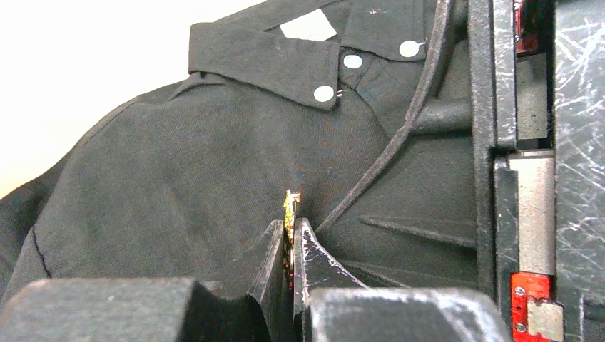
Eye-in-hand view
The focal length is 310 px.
Q: If y coordinates were measured upward from the bottom edge of the photo, which of the collar near (288, 65) or the tiny golden maple-leaf-shaped metal brooch near (292, 197) would have the larger y?
A: the collar
Q: With a dark bar growing down from the image's top, would the tiny golden maple-leaf-shaped metal brooch near (292, 197) stay uncovered longer than the collar near (288, 65)?
A: yes
